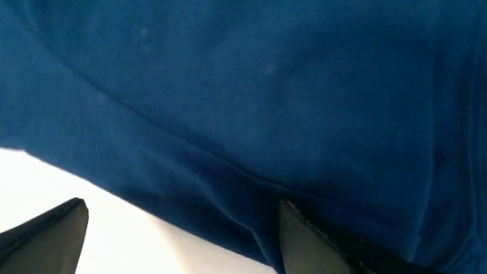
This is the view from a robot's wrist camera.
| distance from fingertips to the navy t-shirt at pixel [213, 82] | 5.3 cm |
